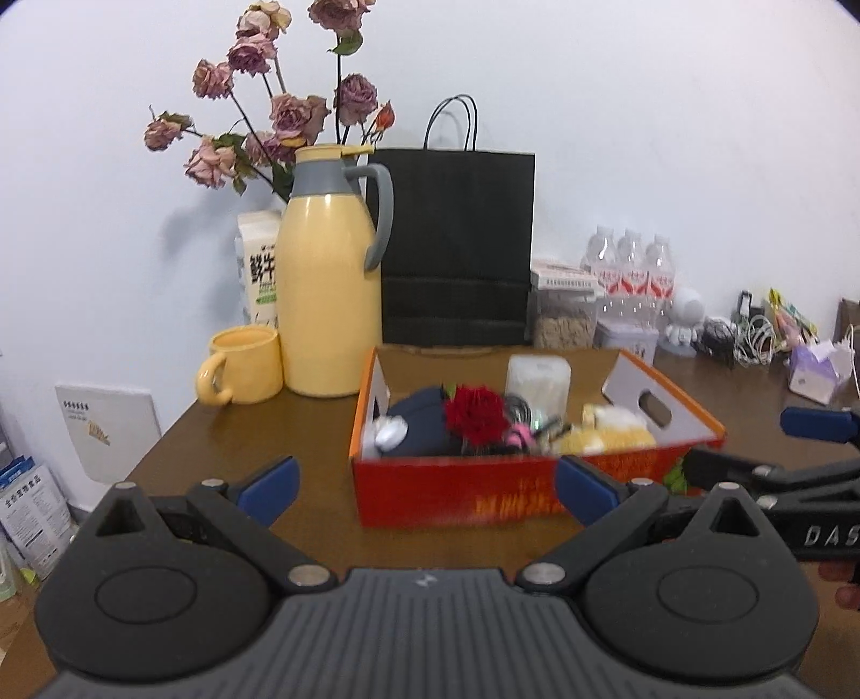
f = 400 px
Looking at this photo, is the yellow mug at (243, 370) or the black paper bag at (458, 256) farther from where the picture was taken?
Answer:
The black paper bag sits farther back.
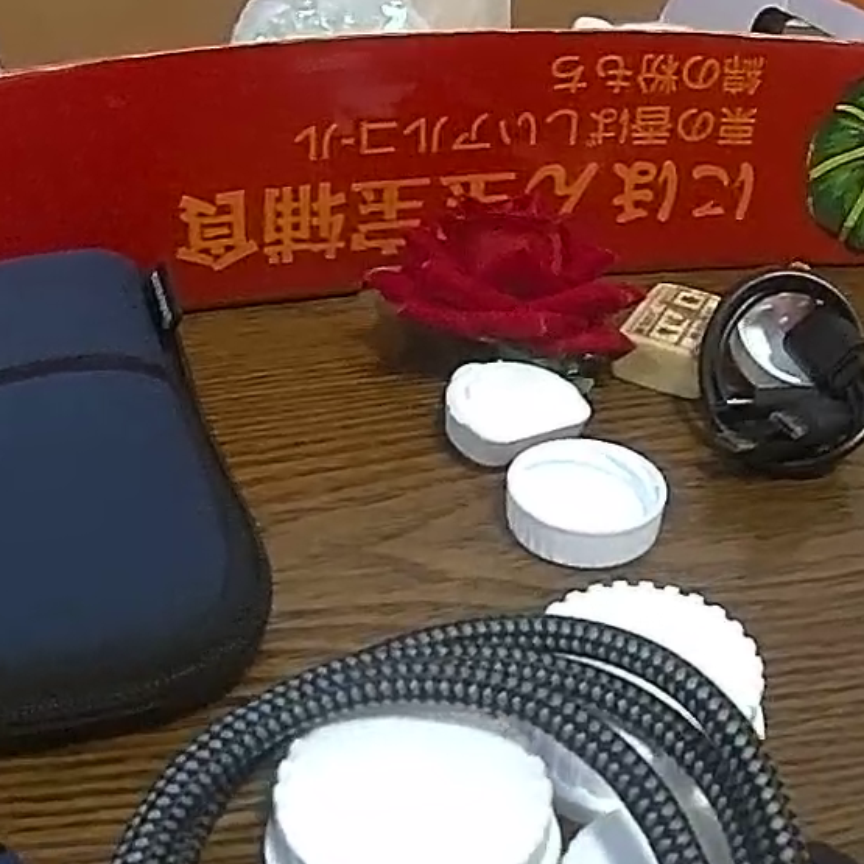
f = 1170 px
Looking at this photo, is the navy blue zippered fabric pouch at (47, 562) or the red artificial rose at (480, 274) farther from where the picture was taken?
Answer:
The red artificial rose sits farther back.
